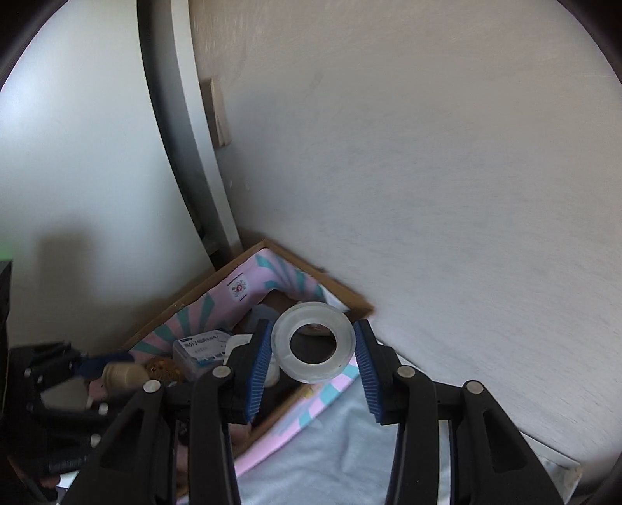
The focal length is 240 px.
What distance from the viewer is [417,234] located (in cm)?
15.5

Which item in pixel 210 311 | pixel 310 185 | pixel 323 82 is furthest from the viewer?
pixel 210 311

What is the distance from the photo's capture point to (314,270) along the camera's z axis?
0.885ft

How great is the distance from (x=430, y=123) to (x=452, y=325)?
6.24 inches

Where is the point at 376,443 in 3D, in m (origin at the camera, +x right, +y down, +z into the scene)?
(0.078, 0.217, 0.212)

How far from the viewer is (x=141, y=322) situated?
0.270 m

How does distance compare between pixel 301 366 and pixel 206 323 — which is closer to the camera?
pixel 301 366

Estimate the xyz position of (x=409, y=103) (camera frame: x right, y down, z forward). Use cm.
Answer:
(5.6, -8.8, 10.5)

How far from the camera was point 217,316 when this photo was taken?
29.8 centimetres

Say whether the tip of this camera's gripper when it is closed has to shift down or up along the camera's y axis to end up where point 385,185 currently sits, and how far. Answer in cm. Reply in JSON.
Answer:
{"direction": "up", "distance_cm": 8.7}

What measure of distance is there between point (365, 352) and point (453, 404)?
44 mm

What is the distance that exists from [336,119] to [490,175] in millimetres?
106

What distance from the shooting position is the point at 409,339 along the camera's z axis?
22.2 cm

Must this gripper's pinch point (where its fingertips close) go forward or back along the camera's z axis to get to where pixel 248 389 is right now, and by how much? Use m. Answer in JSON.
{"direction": "back", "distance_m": 0.057}

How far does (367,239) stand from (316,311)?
89 mm

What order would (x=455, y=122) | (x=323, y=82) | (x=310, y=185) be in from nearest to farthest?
(x=455, y=122) < (x=323, y=82) < (x=310, y=185)

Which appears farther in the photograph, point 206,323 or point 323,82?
point 206,323

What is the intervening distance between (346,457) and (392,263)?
0.747ft

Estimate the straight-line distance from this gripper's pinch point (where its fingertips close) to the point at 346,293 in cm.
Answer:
12.6

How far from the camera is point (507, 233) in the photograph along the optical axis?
104mm

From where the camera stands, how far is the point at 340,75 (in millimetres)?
120

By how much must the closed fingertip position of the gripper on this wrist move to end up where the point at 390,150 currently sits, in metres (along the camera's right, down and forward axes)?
(0.049, -0.105, 0.004)

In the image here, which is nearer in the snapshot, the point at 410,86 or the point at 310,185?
the point at 410,86

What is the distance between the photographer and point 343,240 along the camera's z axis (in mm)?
214

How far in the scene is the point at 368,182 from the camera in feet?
0.526

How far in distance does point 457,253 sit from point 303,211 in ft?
0.478

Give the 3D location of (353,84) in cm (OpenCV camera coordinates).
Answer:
(2.7, -11.0, 11.9)
